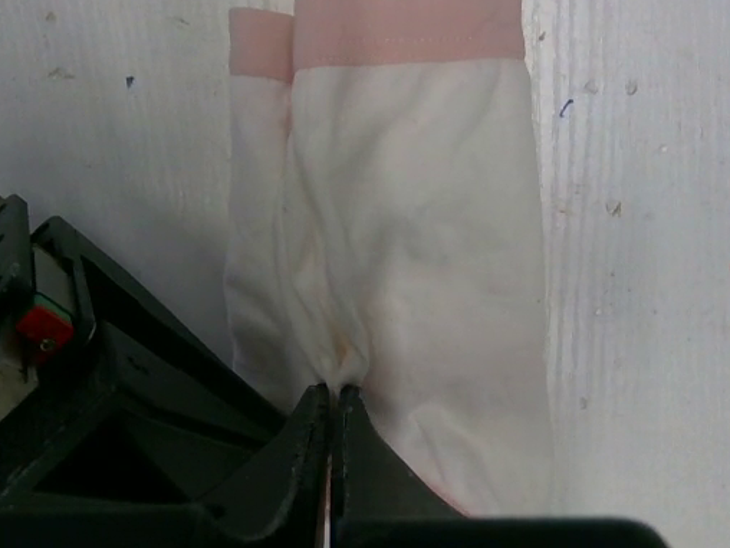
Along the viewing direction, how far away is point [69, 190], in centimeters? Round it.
16 centimeters
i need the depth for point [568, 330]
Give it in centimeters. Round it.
16 centimeters
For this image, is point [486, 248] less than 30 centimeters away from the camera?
Yes
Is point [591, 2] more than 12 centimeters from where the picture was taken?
Yes
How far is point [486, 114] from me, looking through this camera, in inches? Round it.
6 inches
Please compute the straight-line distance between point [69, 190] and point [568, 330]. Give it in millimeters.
150 millimeters
